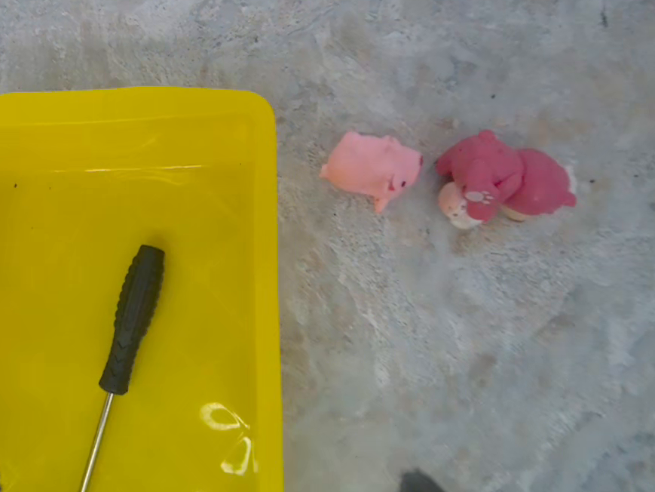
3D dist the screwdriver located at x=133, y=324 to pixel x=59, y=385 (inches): 2
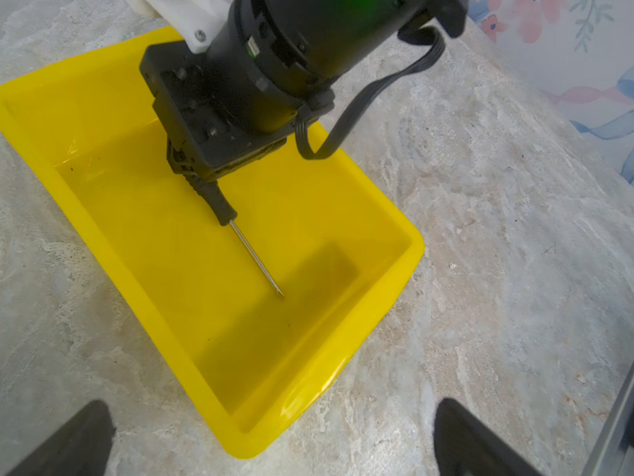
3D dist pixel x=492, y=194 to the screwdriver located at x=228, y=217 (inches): 13
